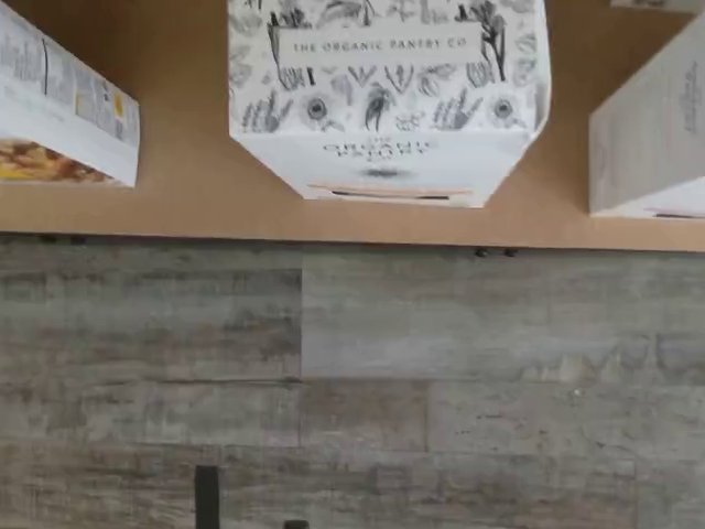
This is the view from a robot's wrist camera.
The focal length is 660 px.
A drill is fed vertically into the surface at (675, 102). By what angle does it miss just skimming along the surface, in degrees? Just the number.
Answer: 0
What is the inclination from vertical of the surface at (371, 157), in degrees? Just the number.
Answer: 4
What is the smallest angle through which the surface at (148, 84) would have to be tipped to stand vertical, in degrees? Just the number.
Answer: 90
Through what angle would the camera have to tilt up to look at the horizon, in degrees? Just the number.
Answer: 85
